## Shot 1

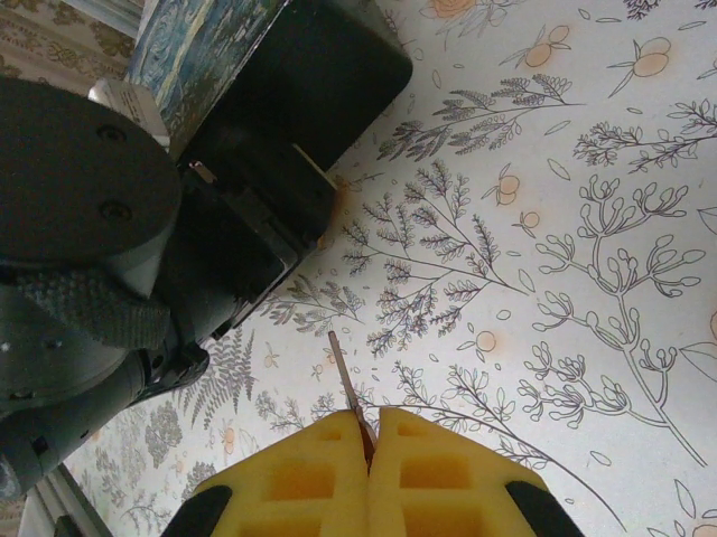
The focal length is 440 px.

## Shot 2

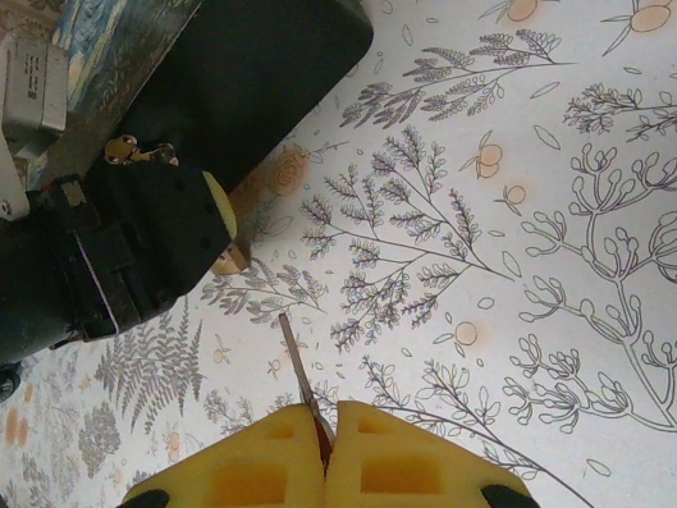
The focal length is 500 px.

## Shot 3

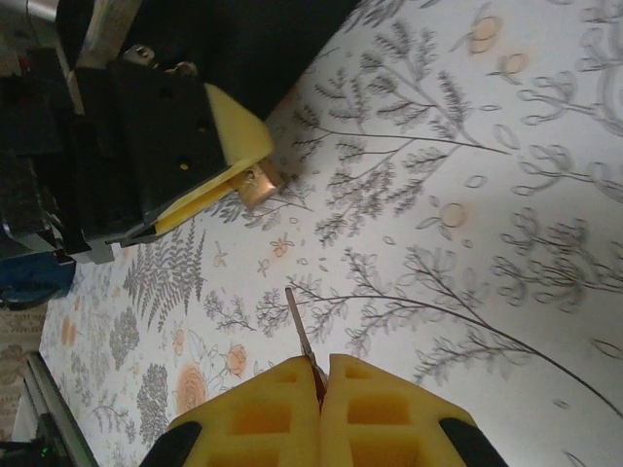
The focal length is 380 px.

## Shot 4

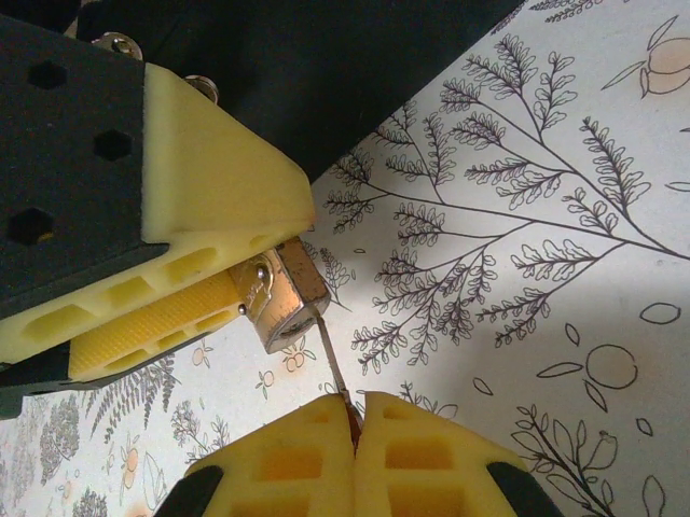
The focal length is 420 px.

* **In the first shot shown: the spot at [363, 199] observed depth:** 10.1 in
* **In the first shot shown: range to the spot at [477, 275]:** 7.7 in
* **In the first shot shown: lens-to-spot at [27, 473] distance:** 4.9 in
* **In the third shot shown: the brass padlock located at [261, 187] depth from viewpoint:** 7.1 in
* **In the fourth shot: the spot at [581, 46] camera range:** 4.2 in
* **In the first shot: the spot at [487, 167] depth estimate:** 8.0 in
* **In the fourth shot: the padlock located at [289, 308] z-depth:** 3.5 in
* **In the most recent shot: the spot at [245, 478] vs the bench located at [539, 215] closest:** The spot at [245, 478]
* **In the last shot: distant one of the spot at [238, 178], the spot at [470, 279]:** The spot at [470, 279]
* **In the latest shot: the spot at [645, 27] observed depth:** 3.9 in
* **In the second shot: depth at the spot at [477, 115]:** 8.0 in
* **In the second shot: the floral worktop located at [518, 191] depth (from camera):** 7.4 in
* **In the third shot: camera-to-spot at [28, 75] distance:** 4.8 in
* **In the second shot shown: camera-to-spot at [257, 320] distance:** 10.8 in
